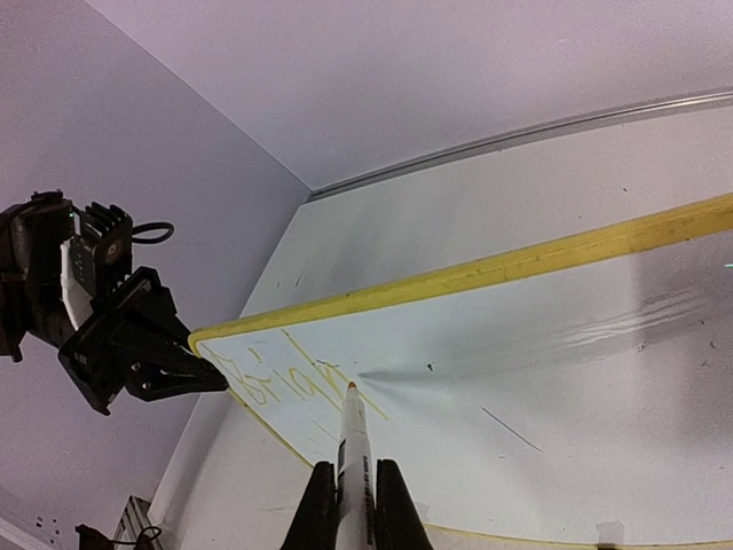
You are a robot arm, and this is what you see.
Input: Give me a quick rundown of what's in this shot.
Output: A black gripper at the bottom holds a white pen-like tool up to a white surface with a yellow border. Yellow handwriting and a few dark marks are on that surface. Another black robot arm is at the left with its gripper by the border's corner, and plain pale walls are behind.
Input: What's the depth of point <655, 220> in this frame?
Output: Along the camera's viewing axis, point <655, 220> is 0.067 m out.
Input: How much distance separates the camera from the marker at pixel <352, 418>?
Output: The marker at pixel <352, 418> appears at a camera distance of 0.123 m.
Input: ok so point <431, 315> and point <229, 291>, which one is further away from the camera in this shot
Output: Measured from the camera, the farther of point <431, 315> and point <229, 291> is point <229, 291>.
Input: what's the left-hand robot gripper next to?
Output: It's next to the left corner of the yellow border.
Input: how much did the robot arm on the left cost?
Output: Can't tell from the photo.
